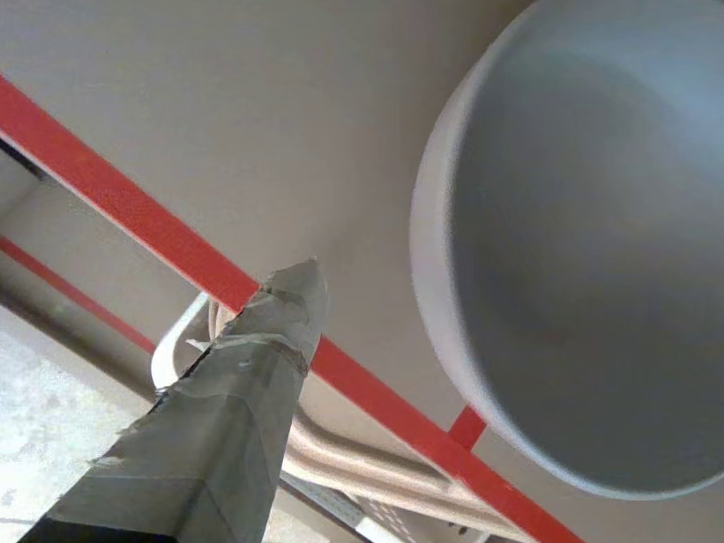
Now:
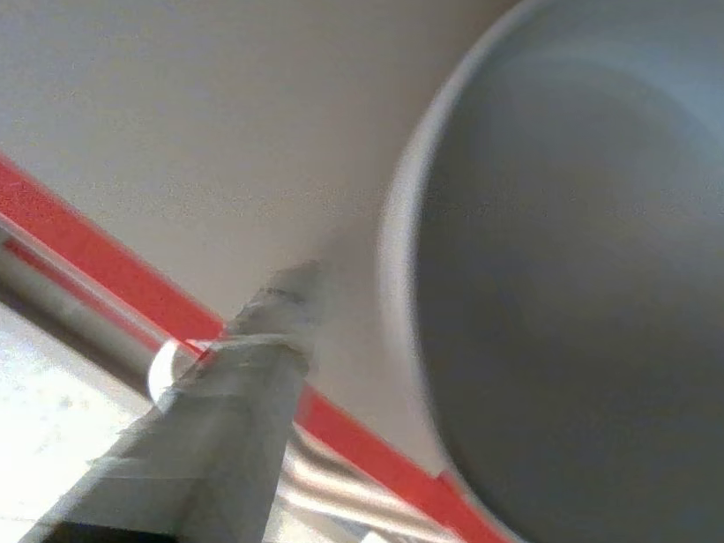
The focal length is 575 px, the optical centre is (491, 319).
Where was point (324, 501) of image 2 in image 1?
[329, 474]
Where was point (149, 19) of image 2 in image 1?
[202, 14]
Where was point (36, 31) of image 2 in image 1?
[106, 22]
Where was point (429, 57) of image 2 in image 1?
[442, 53]
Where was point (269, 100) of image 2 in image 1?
[304, 86]
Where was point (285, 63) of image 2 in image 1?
[318, 55]
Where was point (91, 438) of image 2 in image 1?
[78, 437]
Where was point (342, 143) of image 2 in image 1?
[367, 126]
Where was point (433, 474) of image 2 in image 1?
[445, 428]
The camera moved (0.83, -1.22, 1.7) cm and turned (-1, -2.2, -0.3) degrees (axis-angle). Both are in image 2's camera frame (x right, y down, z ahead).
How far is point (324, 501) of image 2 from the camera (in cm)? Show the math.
Match in image 1: (329, 474)
Lens distortion: small
With the camera's turn undone = (329, 474) rotated by (1, 2.2, 0.3) degrees = (352, 461)
Shift in y = 461 − 501 = -40 px
Pixels from centre = 461 − 319 = 142 px
Depth = (focal length × move down − pixels from centre × move ahead) ÷ shift = (575 × (-1.22) − 142 × 1.7) ÷ (-40) = (-701.5 − 241.4) ÷ (-40) = -942.9 ÷ (-40) = 23.6 cm
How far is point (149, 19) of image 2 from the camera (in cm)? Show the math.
Match in image 1: (202, 14)
Lens distortion: small
With the camera's turn undone = (202, 14) rotated by (1, 2.2, 0.3) degrees = (228, 5)
Shift in x = 228 − 149 = 79 px
Pixels from centre = 228 − 491 = -263 px
Depth = (focal length × move right − pixels from centre × move ahead) ÷ shift = (575 × 0.83 − (-263) × 1.7) ÷ 79 = (477.25 − (-447.1)) ÷ 79 = 924.35 ÷ 79 = 11.7 cm
